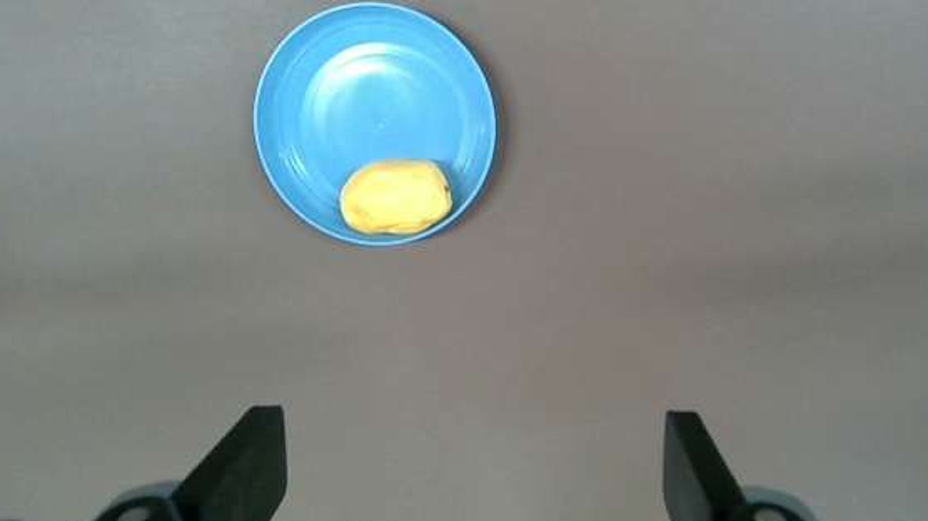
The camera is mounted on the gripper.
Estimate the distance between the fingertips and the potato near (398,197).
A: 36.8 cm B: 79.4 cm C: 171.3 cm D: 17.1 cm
A
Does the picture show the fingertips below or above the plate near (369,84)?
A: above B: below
B
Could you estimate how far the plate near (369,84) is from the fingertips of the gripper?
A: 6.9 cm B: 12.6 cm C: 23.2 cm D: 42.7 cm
D
